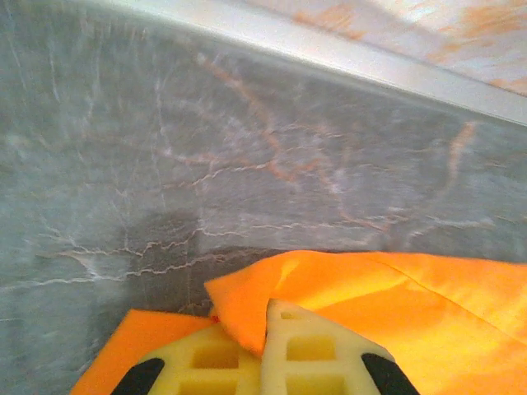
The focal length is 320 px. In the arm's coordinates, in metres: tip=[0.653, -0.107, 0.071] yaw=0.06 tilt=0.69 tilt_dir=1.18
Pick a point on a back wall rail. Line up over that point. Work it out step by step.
Back wall rail: pixel (329, 49)
Where the gripper would land: (230, 298)
Offset right in the image ≈ 0.049 m
Offset up in the image ≈ 0.117 m
Image right, in the arm's axes = (cos(yaw), sin(yaw)) = (cos(0.06), sin(0.06)) = (0.998, 0.060)
Image up, in the arm's axes = (-sin(yaw), cos(yaw)) = (-0.060, 0.998)
Move = offset right * image right + offset up * image up = 0.049 * (0.998, 0.060) + 0.117 * (-0.060, 0.998) = (0.042, 0.120) m
Target = tip + move = (0.653, -0.107) + (0.042, 0.120) = (0.695, 0.013) m
Length of the move = sqrt(0.042^2 + 0.120^2) = 0.127 m
Already lined up (within 0.02 m)? 0.127 >= 0.02, so no
